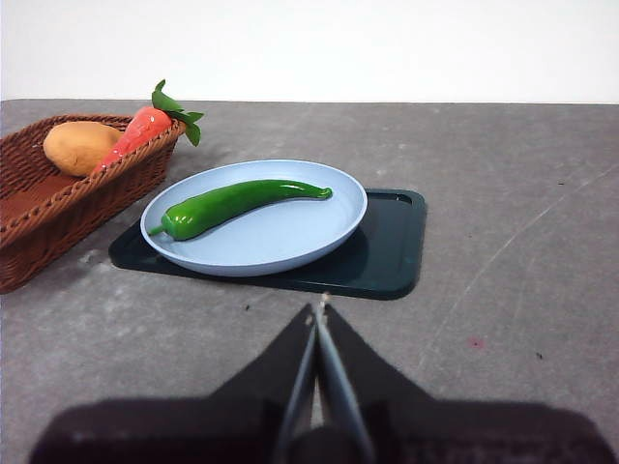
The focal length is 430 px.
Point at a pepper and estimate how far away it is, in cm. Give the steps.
Pixel: (238, 202)
Edge pixels: (148, 230), (306, 183)
Apparent span = sqrt((306 - 148)^2 + (230 - 183)^2) = 165 px
Actual span: about 15.5 cm
Depth = focal length * actual span / apparent span = 430 * 15.5 / 165 = 40.4 cm
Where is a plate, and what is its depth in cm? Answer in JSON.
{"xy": [280, 242], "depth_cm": 37.5}
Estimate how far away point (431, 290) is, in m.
0.320
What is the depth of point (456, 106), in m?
0.669
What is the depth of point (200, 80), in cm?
76.2
